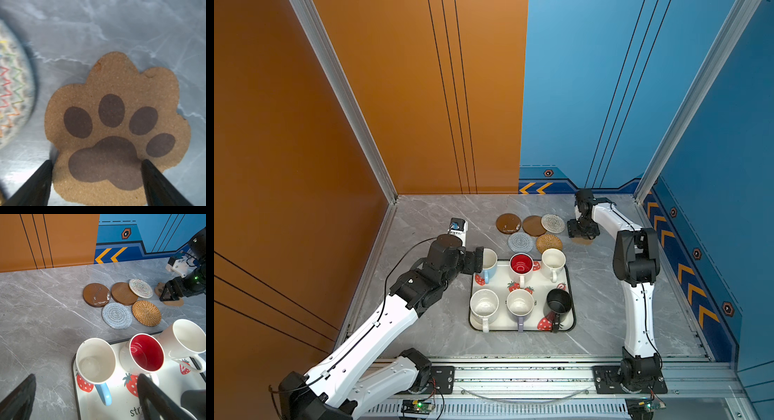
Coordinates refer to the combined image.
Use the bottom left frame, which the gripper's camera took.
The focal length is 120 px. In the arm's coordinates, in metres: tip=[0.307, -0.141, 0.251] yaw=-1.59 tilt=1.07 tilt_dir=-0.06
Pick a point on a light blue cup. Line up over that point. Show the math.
Light blue cup: at (96, 362)
Spot straight below the gripper: (77, 393)
Error right in the picture ≈ 0.048 m
Error up in the picture ≈ 0.068 m
Picture right, in the arm's axes = (cos(yaw), sin(yaw)) = (cos(-1.59), sin(-1.59)) = (-0.019, -1.000)
Picture up, in the arm's axes = (-sin(yaw), cos(yaw)) = (1.000, -0.019)
Move = error right * picture right + error up * picture up = 0.048 * (-0.019, -1.000) + 0.068 * (1.000, -0.019) = (0.067, -0.049) m
Target = tip + move = (0.307, -0.141) + (0.067, -0.049) = (0.374, -0.190) m
Length of the move = sqrt(0.067^2 + (-0.049)^2) = 0.083 m
Lined up before moving (within 0.02 m)? 0.083 >= 0.02, so no
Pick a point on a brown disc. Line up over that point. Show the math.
Brown disc: at (123, 293)
Spot straight below the gripper: (77, 393)
Error right in the picture ≈ 0.170 m
Error up in the picture ≈ 0.316 m
Picture right, in the arm's axes = (cos(yaw), sin(yaw)) = (cos(-1.59), sin(-1.59)) = (-0.019, -1.000)
Picture up, in the arm's axes = (-sin(yaw), cos(yaw)) = (1.000, -0.019)
Move = error right * picture right + error up * picture up = 0.170 * (-0.019, -1.000) + 0.316 * (1.000, -0.019) = (0.313, -0.176) m
Target = tip + move = (0.307, -0.141) + (0.313, -0.176) = (0.620, -0.317) m
Length of the move = sqrt(0.313^2 + (-0.176)^2) = 0.359 m
Lined up before moving (within 0.02 m)? 0.359 >= 0.02, so no
